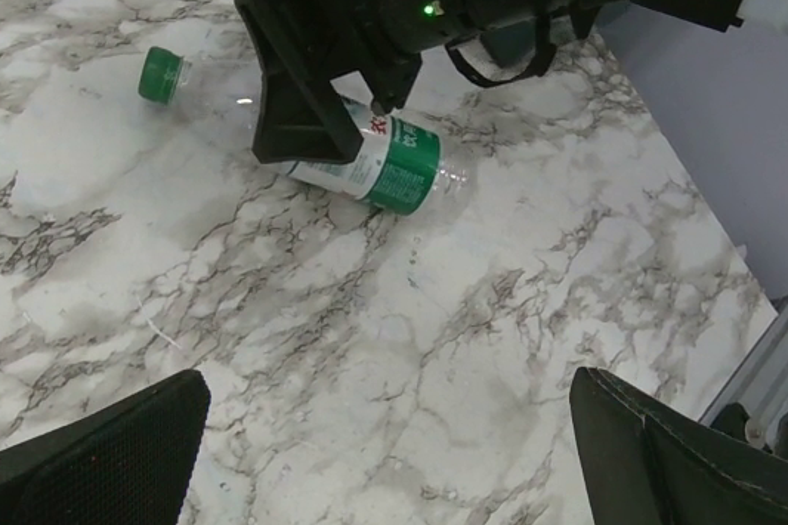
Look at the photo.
To move the green cap at 161,68 toward the frame edge it is already nearest, should the wrist yaw right or left?
Answer:
Right
In this frame rotated by 180 degrees, is the green cap at 161,68 to the left or right of the bottle at 410,176?
Answer:
Right
Going from the top of the image toward the bottom, which do you get to later: the green cap at 161,68 or the bottle at 410,176?
Answer:
The bottle
